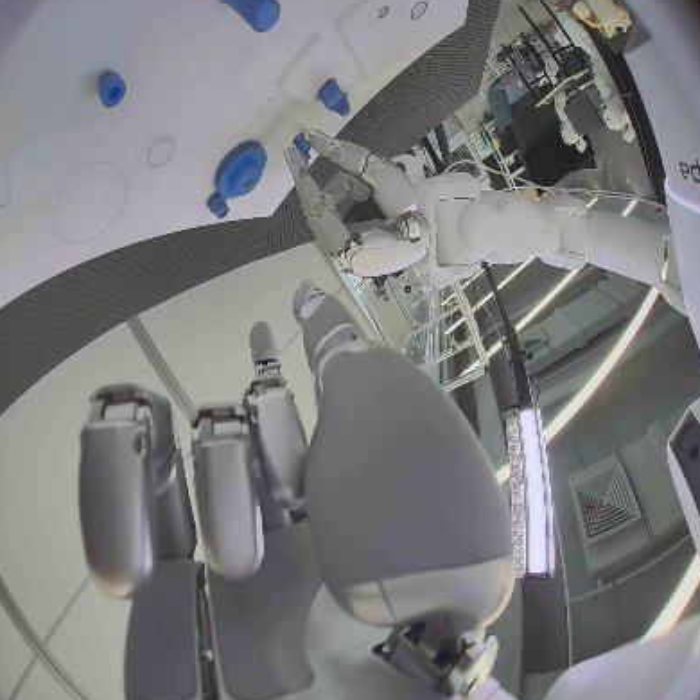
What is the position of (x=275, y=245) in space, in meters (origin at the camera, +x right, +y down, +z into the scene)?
(-0.170, -0.198, 0.529)

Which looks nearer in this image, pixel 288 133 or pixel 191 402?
pixel 288 133

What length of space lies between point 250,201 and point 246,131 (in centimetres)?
11.9

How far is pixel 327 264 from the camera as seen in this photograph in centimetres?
134.7

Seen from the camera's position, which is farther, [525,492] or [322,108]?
[525,492]

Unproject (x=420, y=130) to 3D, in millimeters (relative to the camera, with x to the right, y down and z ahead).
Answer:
(169, -411, 472)

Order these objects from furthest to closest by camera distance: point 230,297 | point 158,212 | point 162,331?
point 230,297 → point 162,331 → point 158,212

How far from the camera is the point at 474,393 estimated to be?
121.64 inches

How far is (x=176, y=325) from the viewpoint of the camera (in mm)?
899

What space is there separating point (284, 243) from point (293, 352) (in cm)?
61.9

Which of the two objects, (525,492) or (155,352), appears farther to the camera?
(155,352)

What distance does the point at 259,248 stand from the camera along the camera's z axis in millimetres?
470

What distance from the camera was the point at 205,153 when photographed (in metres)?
0.166

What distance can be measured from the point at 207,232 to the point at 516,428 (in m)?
0.808

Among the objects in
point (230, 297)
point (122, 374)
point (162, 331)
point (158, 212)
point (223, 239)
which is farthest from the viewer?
point (230, 297)

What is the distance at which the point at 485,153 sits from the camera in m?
2.881

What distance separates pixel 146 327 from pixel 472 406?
11.232 feet

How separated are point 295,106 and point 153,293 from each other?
10.21 inches

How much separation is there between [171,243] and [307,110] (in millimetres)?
192

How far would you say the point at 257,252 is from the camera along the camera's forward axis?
477 millimetres

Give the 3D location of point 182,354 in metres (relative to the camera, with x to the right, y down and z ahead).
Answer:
(-0.720, 0.003, 0.888)

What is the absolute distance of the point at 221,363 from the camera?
3.187 ft

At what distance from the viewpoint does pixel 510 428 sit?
0.612 m
